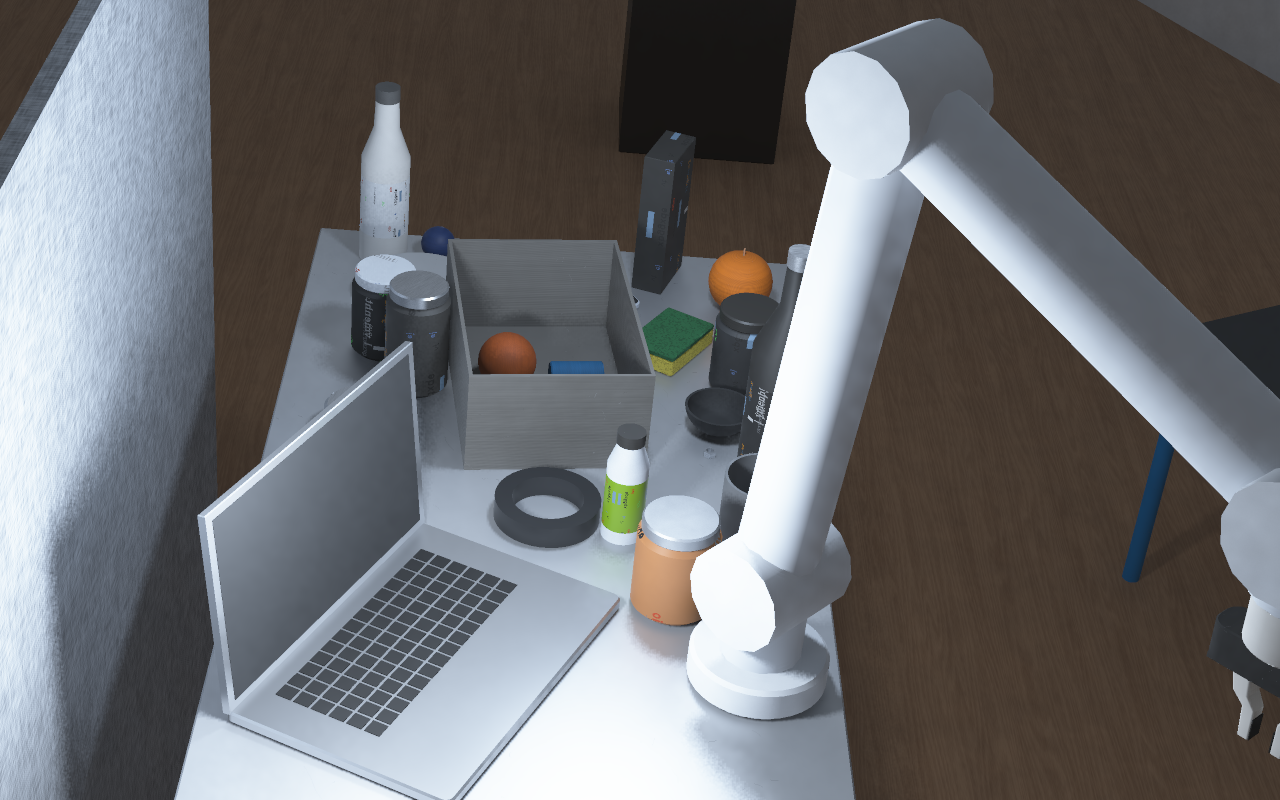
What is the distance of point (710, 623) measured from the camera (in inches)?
79.54

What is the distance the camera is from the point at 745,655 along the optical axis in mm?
2030

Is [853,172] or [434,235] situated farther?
[434,235]

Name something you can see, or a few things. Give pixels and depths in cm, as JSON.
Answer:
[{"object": "bottle", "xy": [625, 486], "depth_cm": 220.6}, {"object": "ball", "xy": [436, 240], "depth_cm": 268.9}]

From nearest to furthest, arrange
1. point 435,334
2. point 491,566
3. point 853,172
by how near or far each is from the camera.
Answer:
1. point 853,172
2. point 491,566
3. point 435,334

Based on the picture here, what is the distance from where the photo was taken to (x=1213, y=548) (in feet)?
11.746

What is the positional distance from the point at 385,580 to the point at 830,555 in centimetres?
45.2

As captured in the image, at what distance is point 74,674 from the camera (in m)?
2.103

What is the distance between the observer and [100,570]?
7.204 feet

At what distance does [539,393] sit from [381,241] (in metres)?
0.472

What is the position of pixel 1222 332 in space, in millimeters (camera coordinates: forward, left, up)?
(3256, -880, 102)

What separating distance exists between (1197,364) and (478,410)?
91.7 centimetres

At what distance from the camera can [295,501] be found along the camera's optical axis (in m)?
1.983

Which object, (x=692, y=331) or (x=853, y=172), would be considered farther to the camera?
(x=692, y=331)

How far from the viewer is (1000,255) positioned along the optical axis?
165.8 centimetres

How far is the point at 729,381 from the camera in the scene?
2488 mm

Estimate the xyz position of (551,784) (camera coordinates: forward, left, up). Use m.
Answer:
(1.934, 0.079, -0.345)

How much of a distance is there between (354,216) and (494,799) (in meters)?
2.511
